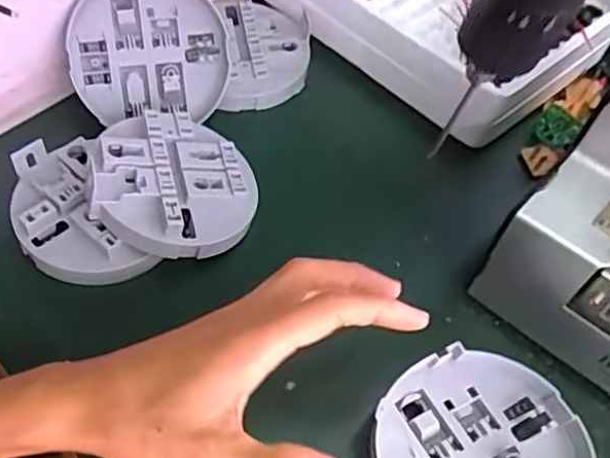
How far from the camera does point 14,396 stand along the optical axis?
255 millimetres

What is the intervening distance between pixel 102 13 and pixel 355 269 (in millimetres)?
246

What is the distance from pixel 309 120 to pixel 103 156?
16.3cm

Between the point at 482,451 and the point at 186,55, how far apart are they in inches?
12.15

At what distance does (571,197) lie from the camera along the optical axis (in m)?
0.33

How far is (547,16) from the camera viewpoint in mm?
240

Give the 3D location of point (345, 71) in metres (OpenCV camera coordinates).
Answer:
(0.026, -0.114, 0.495)

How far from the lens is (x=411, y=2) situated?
48.7cm

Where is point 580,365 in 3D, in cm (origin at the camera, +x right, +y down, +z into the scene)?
(15.2, 7.9, 36.2)

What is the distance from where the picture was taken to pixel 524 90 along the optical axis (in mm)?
428

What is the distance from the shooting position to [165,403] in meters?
0.24

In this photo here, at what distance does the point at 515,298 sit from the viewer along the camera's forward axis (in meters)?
0.37

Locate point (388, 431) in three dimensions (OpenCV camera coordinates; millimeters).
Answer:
(40, 100, 302)

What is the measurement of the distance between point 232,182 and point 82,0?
15.2cm

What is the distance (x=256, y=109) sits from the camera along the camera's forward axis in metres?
0.46

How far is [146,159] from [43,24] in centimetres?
11.2

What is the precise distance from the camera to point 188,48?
434mm

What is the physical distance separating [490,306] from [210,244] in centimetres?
16.6
